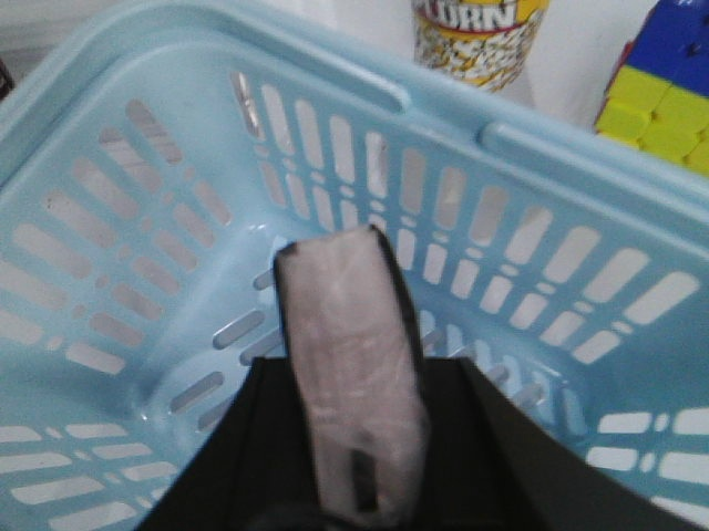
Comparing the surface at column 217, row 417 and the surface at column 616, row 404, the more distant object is the surface at column 217, row 417.
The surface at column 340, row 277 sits 3.8 inches from the camera.
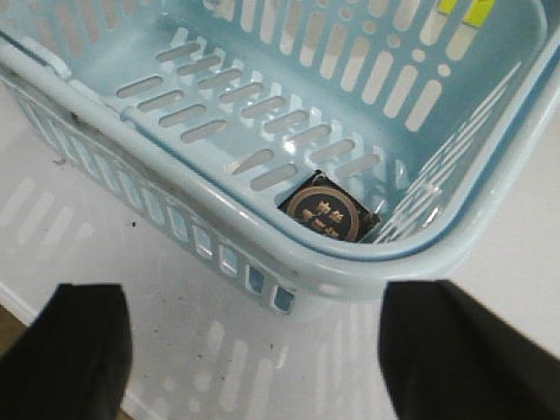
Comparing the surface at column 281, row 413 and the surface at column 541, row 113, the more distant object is the surface at column 281, row 413.
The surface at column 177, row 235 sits 15.1 inches from the camera.
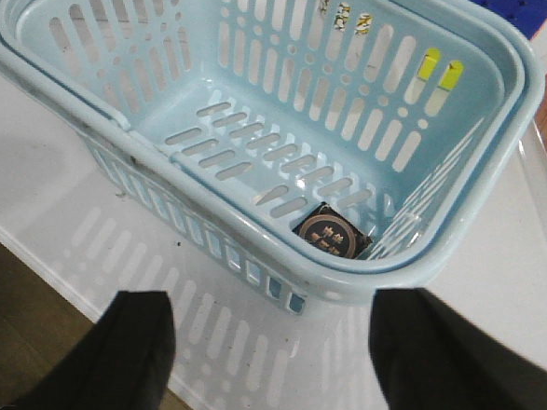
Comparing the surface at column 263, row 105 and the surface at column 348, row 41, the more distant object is the surface at column 263, row 105.
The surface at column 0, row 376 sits 41.1 inches from the camera.
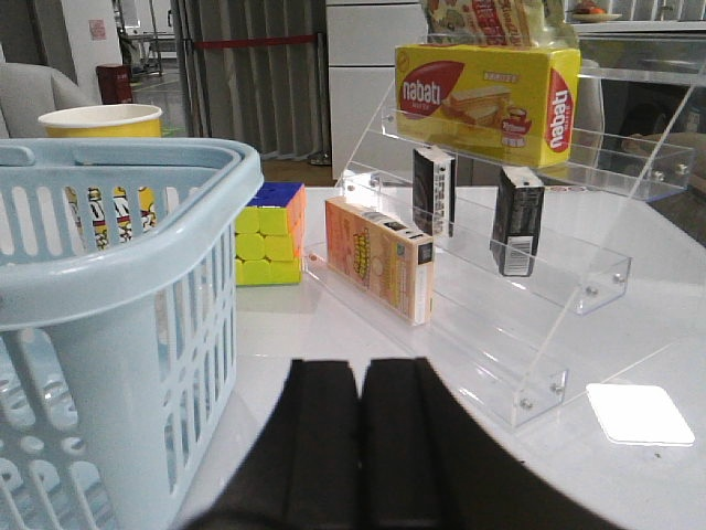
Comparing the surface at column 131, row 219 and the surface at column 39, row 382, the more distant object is the surface at column 131, row 219.
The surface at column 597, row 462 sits 13.8 inches from the camera.
